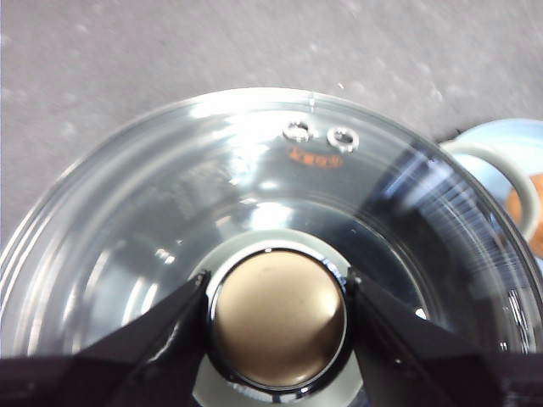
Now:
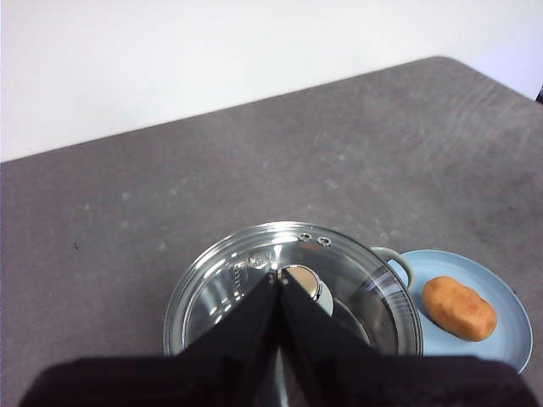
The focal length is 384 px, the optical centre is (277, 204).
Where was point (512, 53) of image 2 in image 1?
out of view
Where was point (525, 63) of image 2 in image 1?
out of view
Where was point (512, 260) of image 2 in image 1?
out of view
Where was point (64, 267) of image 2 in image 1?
out of view
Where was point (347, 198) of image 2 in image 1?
[376, 29]
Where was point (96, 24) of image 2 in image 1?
out of view
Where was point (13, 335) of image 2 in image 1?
out of view
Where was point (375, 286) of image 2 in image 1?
[460, 226]
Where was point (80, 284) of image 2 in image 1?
out of view
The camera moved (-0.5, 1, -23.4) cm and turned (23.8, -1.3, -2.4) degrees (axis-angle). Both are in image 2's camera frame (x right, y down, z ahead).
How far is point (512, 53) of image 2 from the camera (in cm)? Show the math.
Same point in image 1: out of view, so can't triangulate
Estimated depth ≈ 121.3 cm
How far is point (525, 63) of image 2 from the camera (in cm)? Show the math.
Same point in image 1: out of view, so can't triangulate
Estimated depth ≈ 127.9 cm
